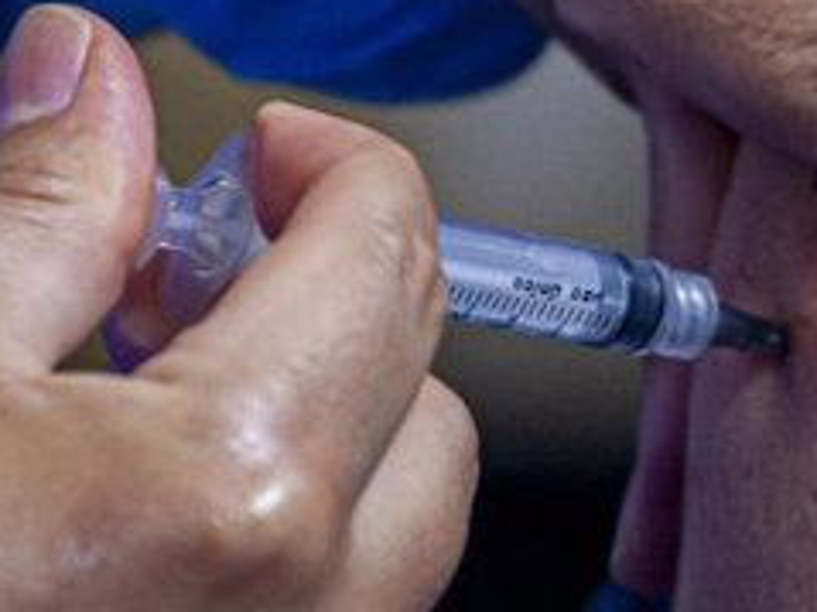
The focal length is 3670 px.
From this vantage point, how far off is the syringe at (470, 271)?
515 millimeters
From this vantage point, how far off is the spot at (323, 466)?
463 millimeters
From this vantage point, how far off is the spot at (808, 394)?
525 millimeters
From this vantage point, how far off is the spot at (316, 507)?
459 millimeters
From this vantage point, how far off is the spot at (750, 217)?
546 millimeters
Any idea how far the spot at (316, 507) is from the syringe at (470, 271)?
66 millimeters
